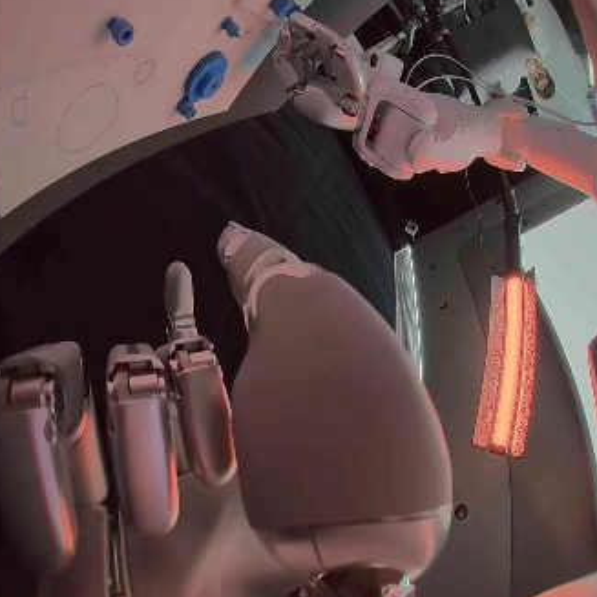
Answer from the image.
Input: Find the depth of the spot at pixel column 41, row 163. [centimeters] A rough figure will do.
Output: roughly 12 centimeters
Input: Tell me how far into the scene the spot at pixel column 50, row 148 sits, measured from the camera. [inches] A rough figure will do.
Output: roughly 5 inches
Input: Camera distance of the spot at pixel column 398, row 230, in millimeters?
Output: roughly 2894 millimeters
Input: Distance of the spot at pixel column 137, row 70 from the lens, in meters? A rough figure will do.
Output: roughly 0.15 meters
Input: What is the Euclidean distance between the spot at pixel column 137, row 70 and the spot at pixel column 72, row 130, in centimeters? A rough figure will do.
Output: roughly 7 centimeters
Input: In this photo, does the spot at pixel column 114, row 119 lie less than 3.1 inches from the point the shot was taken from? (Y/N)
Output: N
